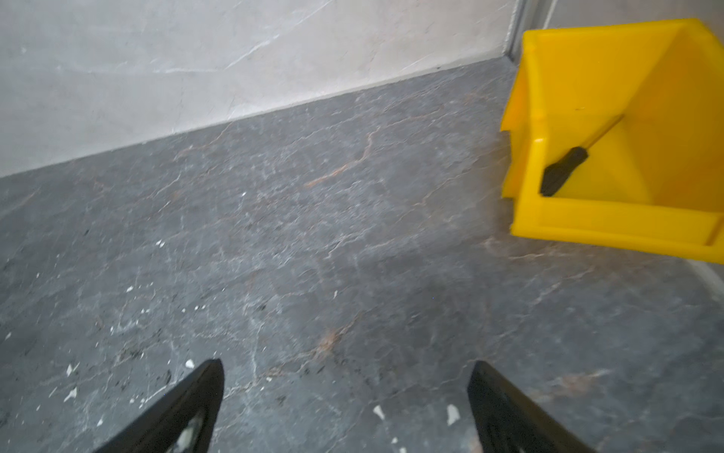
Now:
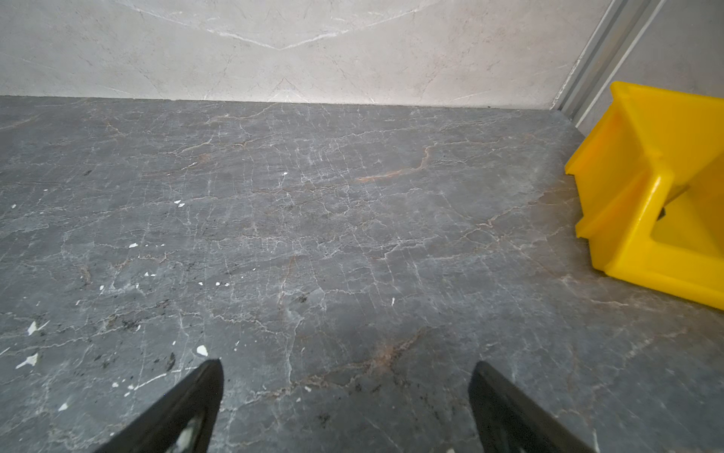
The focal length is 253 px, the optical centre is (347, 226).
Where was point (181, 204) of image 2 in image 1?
[161, 244]
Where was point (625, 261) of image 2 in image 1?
[522, 220]
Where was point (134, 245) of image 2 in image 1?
[130, 288]
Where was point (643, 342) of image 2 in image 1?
[550, 287]
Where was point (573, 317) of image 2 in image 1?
[490, 277]
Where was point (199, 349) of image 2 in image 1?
[187, 363]
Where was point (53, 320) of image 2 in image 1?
[82, 361]
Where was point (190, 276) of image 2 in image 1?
[175, 306]
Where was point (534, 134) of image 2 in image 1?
[476, 92]
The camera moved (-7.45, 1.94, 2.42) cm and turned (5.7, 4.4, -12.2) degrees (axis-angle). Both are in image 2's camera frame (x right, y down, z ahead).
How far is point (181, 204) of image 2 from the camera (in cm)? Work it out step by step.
Same point in image 1: (161, 244)
Lens distortion: small
With the camera's turn undone = (161, 244) rotated by (-5.7, -4.4, 12.2) degrees = (126, 226)
Disparity in x = 126 - 181 = -55 px
Pixels from centre = 126 - 347 = -221 px
Depth = (focal length × move right - pixels from centre × move ahead) / disparity = (253 × (-7.45) - (-221) × 2.42) / (-55) = (-1884.85 - (-534.82)) / (-55) = -1350.03 / (-55) = 24.5 cm
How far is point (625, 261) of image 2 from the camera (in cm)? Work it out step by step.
Same point in image 1: (522, 220)
Lens distortion: small
With the camera's turn undone = (522, 220) rotated by (-5.7, -4.4, 12.2) degrees = (491, 278)
Disparity in x = 491 - 625 = -134 px
Pixels from centre = 491 - 347 = 144 px
Depth = (focal length × move right - pixels from centre × move ahead) / disparity = (253 × (-7.45) - 144 × 2.42) / (-134) = (-1884.85 - 348.48) / (-134) = -2233.33 / (-134) = 16.7 cm
